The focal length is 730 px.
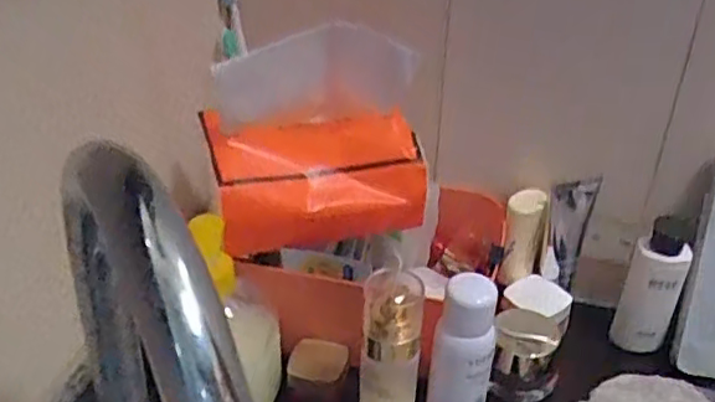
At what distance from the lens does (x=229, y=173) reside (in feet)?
1.81

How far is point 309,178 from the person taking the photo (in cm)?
54.0

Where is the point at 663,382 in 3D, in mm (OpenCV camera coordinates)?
(249, 148, 572)

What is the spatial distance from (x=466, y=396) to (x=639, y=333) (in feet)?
0.67

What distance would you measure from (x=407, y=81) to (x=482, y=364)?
0.22 meters

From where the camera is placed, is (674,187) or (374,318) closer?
(374,318)

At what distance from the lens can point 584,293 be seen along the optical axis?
2.317 feet

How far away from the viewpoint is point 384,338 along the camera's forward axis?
0.47 metres

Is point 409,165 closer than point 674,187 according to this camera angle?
Yes

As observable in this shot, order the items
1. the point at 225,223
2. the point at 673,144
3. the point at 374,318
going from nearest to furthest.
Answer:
the point at 374,318 < the point at 225,223 < the point at 673,144

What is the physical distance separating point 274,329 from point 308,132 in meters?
0.15

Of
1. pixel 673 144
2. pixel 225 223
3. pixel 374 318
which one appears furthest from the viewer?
pixel 673 144

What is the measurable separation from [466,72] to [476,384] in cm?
22.1

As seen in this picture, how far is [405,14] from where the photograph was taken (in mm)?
469

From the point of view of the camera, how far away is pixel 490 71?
496mm

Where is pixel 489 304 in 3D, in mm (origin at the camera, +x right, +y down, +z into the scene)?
(89, 70, 489)

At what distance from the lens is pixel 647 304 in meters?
0.61

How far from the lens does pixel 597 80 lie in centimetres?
54.0

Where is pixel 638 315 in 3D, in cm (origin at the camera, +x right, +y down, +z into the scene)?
(24.5, 10.0, 61.7)

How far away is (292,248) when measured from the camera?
0.55 metres

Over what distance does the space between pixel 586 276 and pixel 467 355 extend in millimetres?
246

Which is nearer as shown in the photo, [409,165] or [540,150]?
[409,165]

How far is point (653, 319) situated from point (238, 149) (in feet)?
1.23
